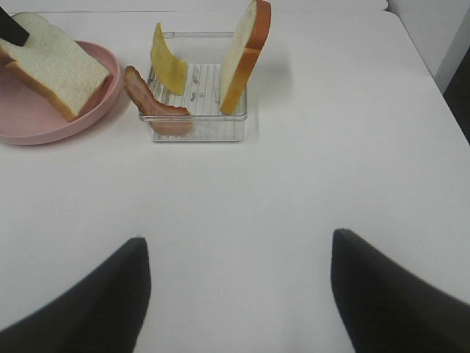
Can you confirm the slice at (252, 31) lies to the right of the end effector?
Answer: Yes.
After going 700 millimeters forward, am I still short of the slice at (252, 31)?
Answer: No.
